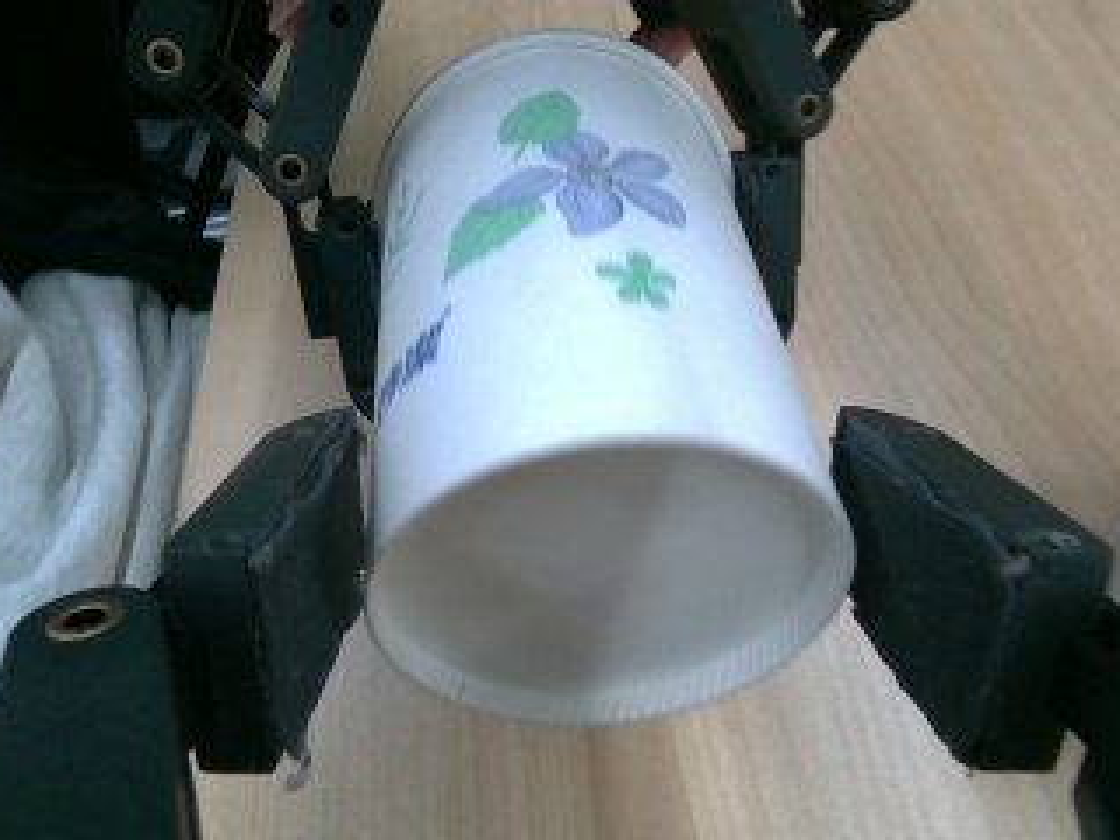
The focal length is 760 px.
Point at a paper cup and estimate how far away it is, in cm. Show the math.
Location: (614, 551)
Endpoints: (379, 376), (792, 376)
Apparent span = 792 - 379 = 413 px
True span ~ 4.3 cm
Distance = focal length * true span / apparent span = 760 * 4.3 / 413 = 7.9 cm
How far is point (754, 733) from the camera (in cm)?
17.9
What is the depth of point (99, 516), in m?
0.221
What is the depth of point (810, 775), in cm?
17.3
